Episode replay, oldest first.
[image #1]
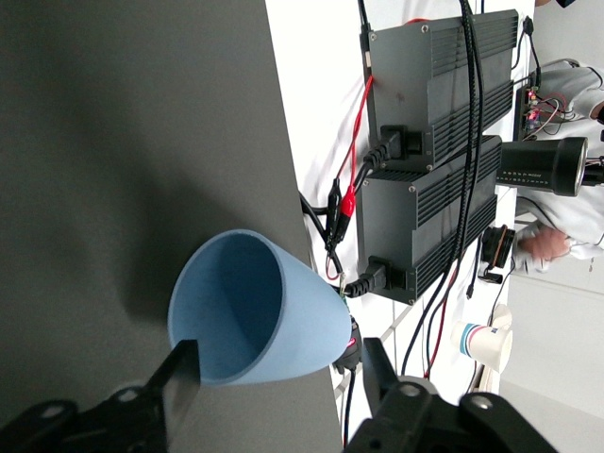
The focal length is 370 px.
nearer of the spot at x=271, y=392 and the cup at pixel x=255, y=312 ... the cup at pixel x=255, y=312
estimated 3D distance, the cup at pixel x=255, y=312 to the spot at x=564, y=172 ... 53.3 centimeters
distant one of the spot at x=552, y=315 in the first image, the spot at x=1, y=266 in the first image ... the spot at x=552, y=315 in the first image
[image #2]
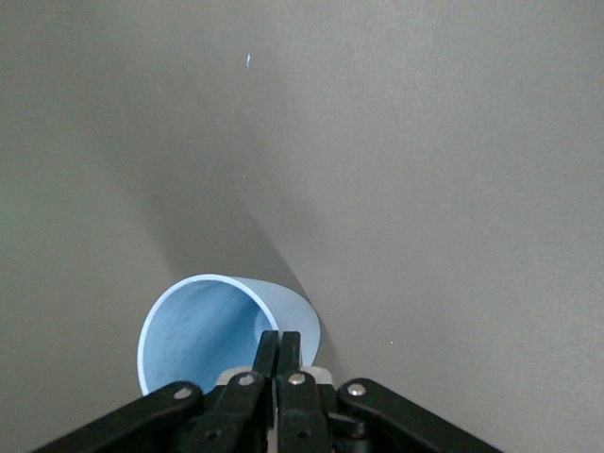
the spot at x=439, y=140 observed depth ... 23.5 centimeters
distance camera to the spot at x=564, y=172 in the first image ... 53.4 centimeters
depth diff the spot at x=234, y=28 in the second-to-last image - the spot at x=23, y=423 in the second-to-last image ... 10.6 centimeters
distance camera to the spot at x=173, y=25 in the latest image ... 27.6 centimeters
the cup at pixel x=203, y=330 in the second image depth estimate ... 20.5 centimeters
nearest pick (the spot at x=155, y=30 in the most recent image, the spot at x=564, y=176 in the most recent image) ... the spot at x=564, y=176 in the most recent image
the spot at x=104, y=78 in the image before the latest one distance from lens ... 16.0 centimeters
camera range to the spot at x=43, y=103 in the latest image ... 31.1 centimeters
